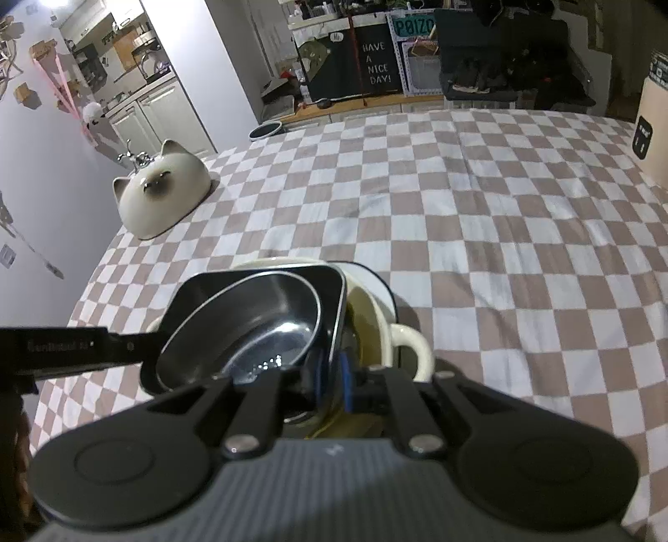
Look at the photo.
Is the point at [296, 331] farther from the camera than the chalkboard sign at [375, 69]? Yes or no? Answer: no
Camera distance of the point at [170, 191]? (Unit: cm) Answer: 44.1 cm
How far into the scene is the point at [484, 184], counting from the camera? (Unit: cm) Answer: 35.5 cm
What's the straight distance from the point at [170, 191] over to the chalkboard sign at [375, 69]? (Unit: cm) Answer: 173.7 cm
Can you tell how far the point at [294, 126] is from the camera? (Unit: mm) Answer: 1935 mm
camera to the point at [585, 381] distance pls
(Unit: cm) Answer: 18.5 cm
